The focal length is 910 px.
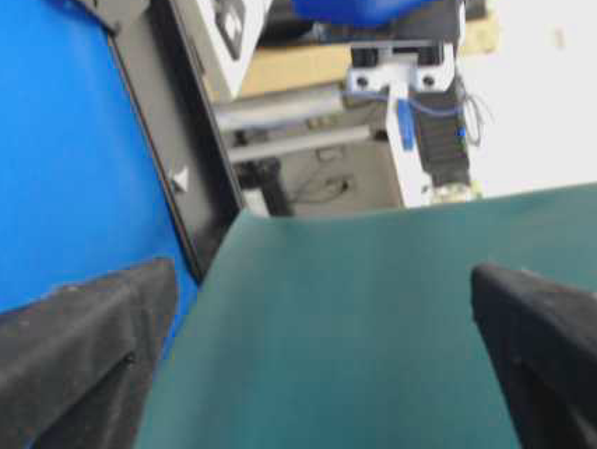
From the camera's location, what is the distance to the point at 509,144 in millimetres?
2552

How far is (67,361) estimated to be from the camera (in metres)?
0.111

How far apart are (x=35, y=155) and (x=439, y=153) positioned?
1.723m

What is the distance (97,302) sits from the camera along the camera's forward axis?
12.6cm

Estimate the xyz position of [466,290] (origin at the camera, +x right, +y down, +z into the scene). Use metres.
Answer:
(0.155, 0.061, 0.832)

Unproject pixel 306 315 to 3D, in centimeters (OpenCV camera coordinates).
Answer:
(0.8, 8.5, 85.0)

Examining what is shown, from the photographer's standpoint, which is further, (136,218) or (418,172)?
(418,172)

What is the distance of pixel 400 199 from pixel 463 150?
20.1 cm

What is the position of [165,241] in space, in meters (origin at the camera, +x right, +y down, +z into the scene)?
(-0.122, 0.016, 0.844)

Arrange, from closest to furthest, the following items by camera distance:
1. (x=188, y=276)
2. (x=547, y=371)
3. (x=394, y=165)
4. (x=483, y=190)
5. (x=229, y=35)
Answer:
(x=547, y=371)
(x=188, y=276)
(x=229, y=35)
(x=394, y=165)
(x=483, y=190)

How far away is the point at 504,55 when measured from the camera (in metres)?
2.472

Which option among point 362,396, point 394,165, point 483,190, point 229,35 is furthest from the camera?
point 483,190

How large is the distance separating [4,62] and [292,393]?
1.122 feet

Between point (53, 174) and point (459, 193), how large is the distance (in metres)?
1.812

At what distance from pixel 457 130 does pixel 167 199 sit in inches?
59.79

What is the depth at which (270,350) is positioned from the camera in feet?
2.670

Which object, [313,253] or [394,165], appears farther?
[394,165]

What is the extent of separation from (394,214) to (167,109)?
269mm

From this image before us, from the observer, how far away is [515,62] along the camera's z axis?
247.3 centimetres

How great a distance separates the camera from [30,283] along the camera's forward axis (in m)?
0.641

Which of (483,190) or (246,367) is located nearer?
(246,367)

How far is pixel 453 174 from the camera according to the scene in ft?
7.632

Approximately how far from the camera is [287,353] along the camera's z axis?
80.7 centimetres
